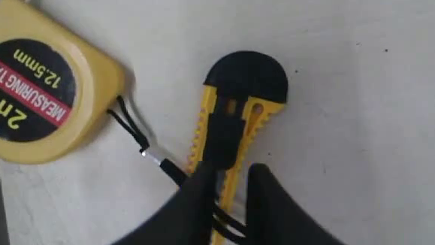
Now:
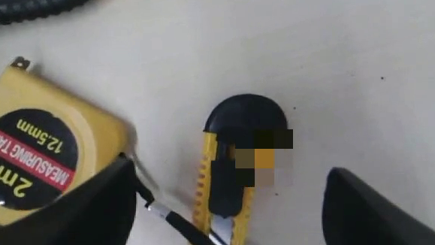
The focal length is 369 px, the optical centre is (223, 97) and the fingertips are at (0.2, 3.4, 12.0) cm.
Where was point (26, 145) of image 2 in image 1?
[23, 76]
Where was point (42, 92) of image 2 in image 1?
[41, 24]
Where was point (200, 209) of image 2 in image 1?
[193, 160]
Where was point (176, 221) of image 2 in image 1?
[170, 169]
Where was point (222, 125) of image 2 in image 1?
[223, 80]
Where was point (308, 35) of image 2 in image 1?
out of view
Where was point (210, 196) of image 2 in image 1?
[205, 148]
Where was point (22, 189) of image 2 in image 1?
[16, 121]
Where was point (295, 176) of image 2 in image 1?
[289, 138]
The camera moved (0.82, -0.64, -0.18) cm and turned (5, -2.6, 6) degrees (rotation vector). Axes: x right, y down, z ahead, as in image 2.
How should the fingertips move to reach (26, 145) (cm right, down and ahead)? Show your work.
In image 1: (23, 76)
Lens distortion: small
Without the rotation = (23, 76) rotated by (-5, 2.6, -6) degrees = (45, 128)
Disparity in x = 45 - 26 = 19 px
Pixels from centre = 45 - 223 = -178 px
Depth = (focal length * move right - pixels from centre * move ahead) / disparity = (369 * 0.82 - (-178) * (-0.18)) / 19 = (302.58 - 32.04) / 19 = 270.54 / 19 = 14.2 cm
Right of the camera = (x - centre x) * depth / focal length = (26 - 223) * 14.2 / 369 = -7.6 cm
Down from the camera = (y - centre y) * depth / focal length = (145 - 97) * 14.2 / 369 = 1.8 cm
Offset = (right, down, depth) - fingertips = (-7.6, 1.8, 14.2) - (0.2, 3.4, 12.0) = (-7.8, -1.6, 2.2) cm
If I closed now, would that point be between the fingertips? no
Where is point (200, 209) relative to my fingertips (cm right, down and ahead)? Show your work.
In image 1: (193, 160)
Lens distortion: small
Without the rotation = (193, 160) rotated by (-5, 2.6, -6) degrees = (218, 195)
Disparity in x = 218 - 200 = 18 px
Pixels from centre = 218 - 223 = -5 px
Depth = (focal length * move right - pixels from centre * move ahead) / disparity = (369 * 0.82 - (-5) * (-0.18)) / 18 = (302.58 - 0.9) / 18 = 301.68 / 18 = 16.8 cm
Right of the camera = (x - centre x) * depth / focal length = (200 - 223) * 16.8 / 369 = -1.0 cm
Down from the camera = (y - centre y) * depth / focal length = (209 - 97) * 16.8 / 369 = 5.1 cm
Offset = (right, down, depth) - fingertips = (-1.0, 5.1, 16.8) - (0.2, 3.4, 12.0) = (-1.2, 1.7, 4.8) cm
If I closed now, would that point be between the fingertips? no
